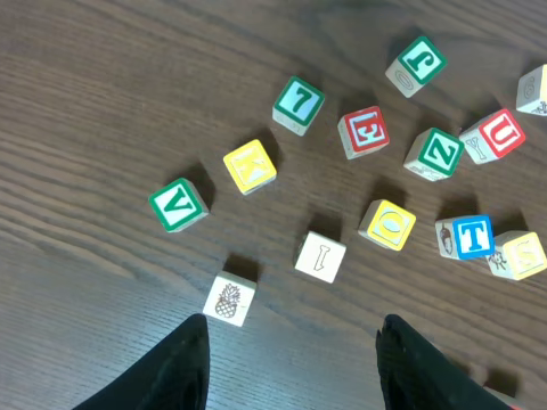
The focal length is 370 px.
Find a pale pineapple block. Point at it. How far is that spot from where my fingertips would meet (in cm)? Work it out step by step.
Where the fingertips would meet: at (287, 336), depth ≈ 9.5 cm
Pale pineapple block: at (231, 295), depth ≈ 26.7 cm
Ahead = object depth - fingertip depth = 26.7 - 9.5 = 17.2 cm
Right of the fingertips ≈ -4.2 cm
Down from the fingertips ≈ 3.1 cm
Distance = √(ahead² + right² + down²) = √(17.2² + (-4.2)² + 3.1²) = 18.0 cm
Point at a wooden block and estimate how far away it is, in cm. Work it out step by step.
Location: (300, 101)
Edge pixels: (284, 127), (310, 85)
Apparent size = √((310 - 284)² + (127 - 85)²) = 49 px
Physical size ≈ 3.7 cm
Distance from the camera = focal length · physical size / apparent size = 370 · 3.7 / 49 = 27.9 cm
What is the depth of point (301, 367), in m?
0.30
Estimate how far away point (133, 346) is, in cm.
29.0
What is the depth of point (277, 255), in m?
0.30
